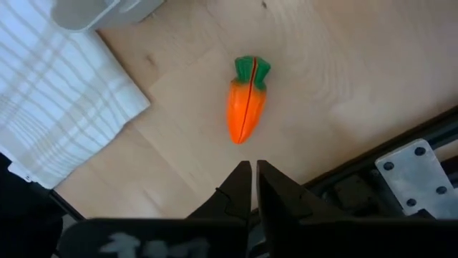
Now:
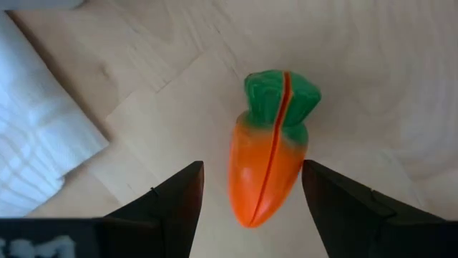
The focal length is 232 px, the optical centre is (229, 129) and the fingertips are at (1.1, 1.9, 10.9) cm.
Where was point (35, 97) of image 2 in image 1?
[111, 75]
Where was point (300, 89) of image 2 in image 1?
[261, 63]
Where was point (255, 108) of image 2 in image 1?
[240, 74]
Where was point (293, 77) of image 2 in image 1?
[258, 58]
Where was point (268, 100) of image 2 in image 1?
[246, 69]
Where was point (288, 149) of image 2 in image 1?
[256, 93]
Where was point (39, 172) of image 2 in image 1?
[106, 122]
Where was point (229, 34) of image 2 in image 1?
[225, 38]
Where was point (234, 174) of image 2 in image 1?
[230, 109]
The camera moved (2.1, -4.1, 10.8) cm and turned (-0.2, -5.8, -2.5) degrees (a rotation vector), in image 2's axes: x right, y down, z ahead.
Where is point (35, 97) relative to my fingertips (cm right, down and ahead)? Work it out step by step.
Match in image 1: (111, 75)
Lens distortion: small
Corrected for the turn = (111, 75) rotated by (0.2, 5.8, 2.5) degrees = (141, 72)
Disparity in x = 141 - 35 = 106 px
Pixels from centre = 141 - 229 = -88 px
Depth = (focal length · move right - pixels from centre · move ahead) / disparity = (232 · 2.1 - (-88) · 10.8) / 106 = (487.2 - (-950.4)) / 106 = 1437.6 / 106 = 13.6 cm
Right of the camera ≈ -11.6 cm
Down from the camera ≈ -1.9 cm
From the fingertips = (right, down, depth) - fingertips = (-11.6, -1.9, 13.6) - (1.1, 1.9, 10.9) = (-12.7, -3.8, 2.7) cm
Between the fingers? no
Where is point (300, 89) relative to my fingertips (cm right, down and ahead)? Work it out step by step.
Match in image 1: (261, 63)
Lens distortion: small
Corrected for the turn = (261, 63) rotated by (0.2, 5.8, 2.5) degrees = (288, 63)
Disparity in y = 63 - 89 = -26 px
Pixels from centre = 63 - 129 = -66 px
Depth = (focal length · move down - pixels from centre · move ahead) / disparity = (232 · (-4.1) - (-66) · 10.8) / (-26) = (-951.2 - (-712.8)) / (-26) = -238.4 / (-26) = 9.2 cm
Right of the camera = (x - centre x) · depth / focal length = (300 - 229) · 9.2 / 232 = 2.8 cm
Down from the camera = (y - centre y) · depth / focal length = (89 - 129) · 9.2 / 232 = -1.6 cm
From the fingertips = (right, down, depth) - fingertips = (2.8, -1.6, 9.2) - (1.1, 1.9, 10.9) = (1.7, -3.5, -1.7) cm
Between the fingers? no
